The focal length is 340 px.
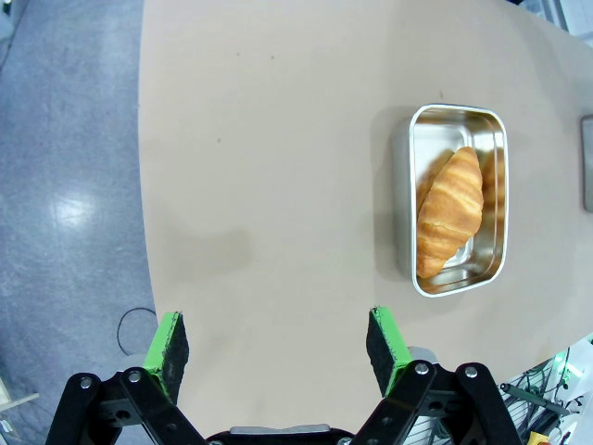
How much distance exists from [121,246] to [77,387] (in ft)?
3.949

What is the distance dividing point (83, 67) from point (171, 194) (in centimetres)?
113.5

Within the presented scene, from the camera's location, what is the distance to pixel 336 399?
1.240ft

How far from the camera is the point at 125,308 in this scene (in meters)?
1.185

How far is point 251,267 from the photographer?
330 mm

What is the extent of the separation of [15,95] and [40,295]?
2.737 ft

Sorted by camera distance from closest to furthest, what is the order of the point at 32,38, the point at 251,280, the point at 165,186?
the point at 165,186 < the point at 251,280 < the point at 32,38

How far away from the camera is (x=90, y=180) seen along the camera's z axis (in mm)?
1087

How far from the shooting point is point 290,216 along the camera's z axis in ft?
1.075

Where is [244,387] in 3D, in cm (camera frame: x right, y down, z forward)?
(-5.1, 17.8, 35.1)

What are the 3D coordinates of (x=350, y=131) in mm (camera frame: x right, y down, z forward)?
(62, -99, 324)

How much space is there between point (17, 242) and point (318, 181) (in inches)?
53.76

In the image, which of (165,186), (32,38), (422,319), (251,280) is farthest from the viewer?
(32,38)

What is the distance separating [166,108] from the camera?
0.944ft

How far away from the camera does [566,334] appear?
18.29 inches

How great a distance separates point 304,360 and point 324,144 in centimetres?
23.4

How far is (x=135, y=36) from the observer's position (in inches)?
40.49

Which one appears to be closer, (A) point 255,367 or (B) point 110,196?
(A) point 255,367

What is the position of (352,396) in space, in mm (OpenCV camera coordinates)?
(79, 208, 381)

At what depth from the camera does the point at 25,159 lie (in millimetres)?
1017

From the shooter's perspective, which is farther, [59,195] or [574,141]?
[59,195]

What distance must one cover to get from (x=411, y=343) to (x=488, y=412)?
34.2 centimetres

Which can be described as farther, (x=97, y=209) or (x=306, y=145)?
(x=97, y=209)
